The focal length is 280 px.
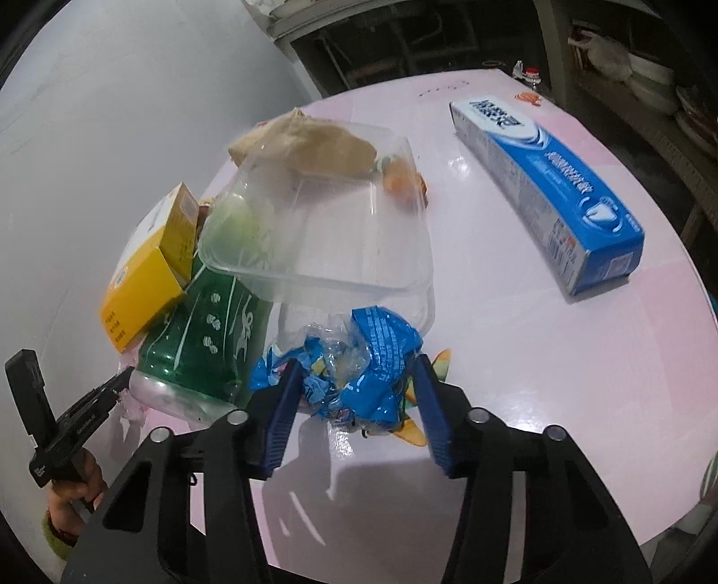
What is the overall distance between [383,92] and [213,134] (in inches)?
15.71

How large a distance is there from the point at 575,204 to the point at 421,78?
0.424 meters

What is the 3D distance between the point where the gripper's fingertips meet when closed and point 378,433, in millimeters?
31

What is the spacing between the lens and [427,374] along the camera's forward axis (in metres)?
0.097

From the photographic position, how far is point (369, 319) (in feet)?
0.383

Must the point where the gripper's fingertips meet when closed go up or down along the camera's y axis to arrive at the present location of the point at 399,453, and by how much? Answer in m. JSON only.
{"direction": "down", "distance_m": 0.034}

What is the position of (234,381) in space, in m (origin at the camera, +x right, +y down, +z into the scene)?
(-0.067, 0.047, 0.137)

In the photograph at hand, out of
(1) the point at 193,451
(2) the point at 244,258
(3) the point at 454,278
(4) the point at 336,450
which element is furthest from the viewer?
(2) the point at 244,258

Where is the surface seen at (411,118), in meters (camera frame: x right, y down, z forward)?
(0.066, -0.213, 0.276)

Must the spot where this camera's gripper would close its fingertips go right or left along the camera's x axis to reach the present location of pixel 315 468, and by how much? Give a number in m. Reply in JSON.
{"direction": "left", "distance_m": 0.022}

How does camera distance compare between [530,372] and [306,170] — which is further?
[306,170]

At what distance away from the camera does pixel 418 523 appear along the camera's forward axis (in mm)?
87

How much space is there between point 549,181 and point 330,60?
154.3 cm

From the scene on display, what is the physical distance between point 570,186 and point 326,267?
164mm

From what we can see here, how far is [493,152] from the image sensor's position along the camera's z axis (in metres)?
0.156

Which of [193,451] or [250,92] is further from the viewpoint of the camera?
[250,92]

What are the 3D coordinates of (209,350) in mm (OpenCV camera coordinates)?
(-76, 28, 128)

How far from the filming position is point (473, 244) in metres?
0.153

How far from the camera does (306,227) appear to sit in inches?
9.02

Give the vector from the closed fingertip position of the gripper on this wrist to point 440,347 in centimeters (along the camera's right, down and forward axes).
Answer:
(4.0, -1.2, 0.0)

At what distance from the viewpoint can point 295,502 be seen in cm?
11.1

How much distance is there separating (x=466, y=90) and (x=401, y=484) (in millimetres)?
427

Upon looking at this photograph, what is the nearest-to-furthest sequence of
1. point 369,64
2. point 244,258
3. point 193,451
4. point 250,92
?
point 193,451 < point 244,258 < point 250,92 < point 369,64

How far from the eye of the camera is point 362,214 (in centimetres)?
20.9

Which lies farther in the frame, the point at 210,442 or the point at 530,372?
the point at 530,372

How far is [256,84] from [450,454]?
38.12 inches

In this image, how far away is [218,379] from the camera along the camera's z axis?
0.125 m
